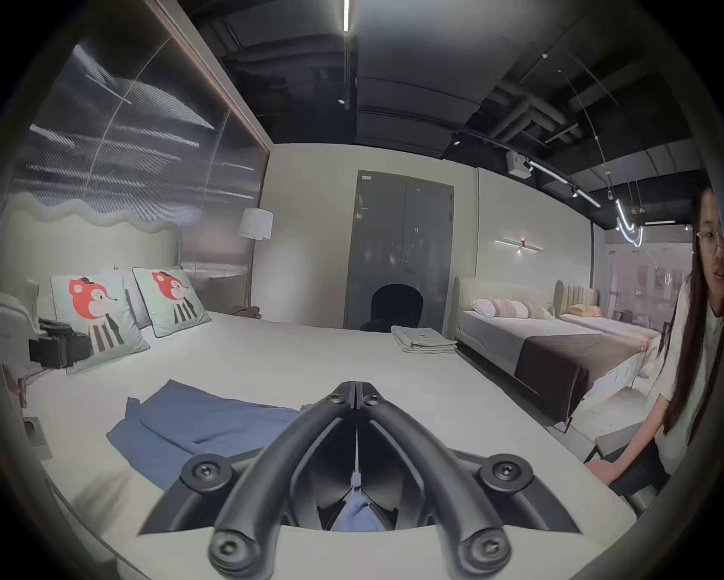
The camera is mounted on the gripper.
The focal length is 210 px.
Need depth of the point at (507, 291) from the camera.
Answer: about 275.7 centimeters
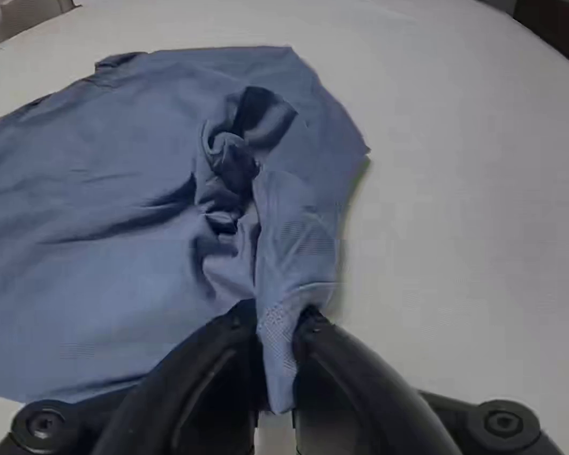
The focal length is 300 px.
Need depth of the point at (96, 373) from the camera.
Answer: about 12.5 centimeters
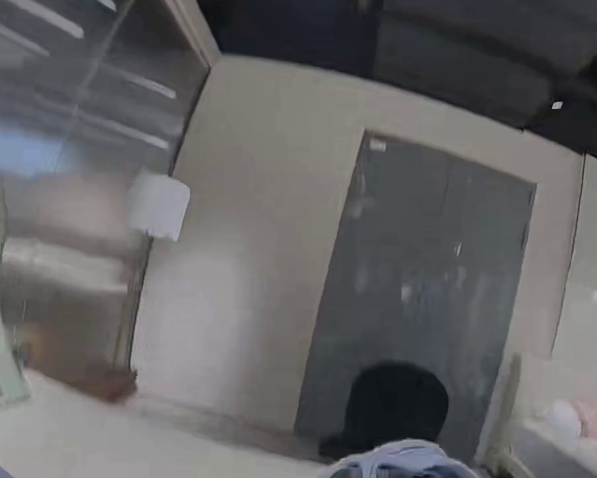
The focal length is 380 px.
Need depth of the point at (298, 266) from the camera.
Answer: about 269.9 centimeters
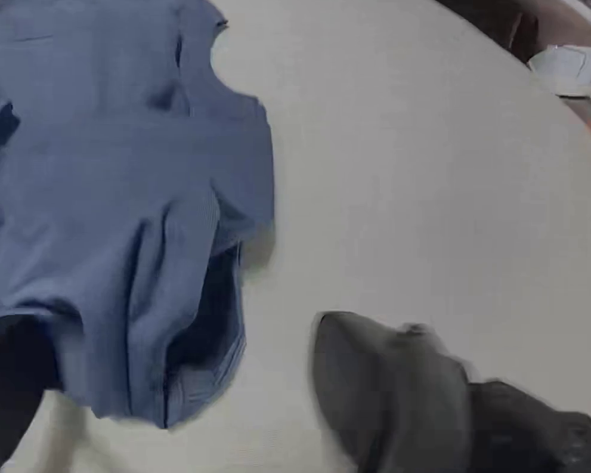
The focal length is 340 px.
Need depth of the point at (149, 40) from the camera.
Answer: about 22.5 centimeters
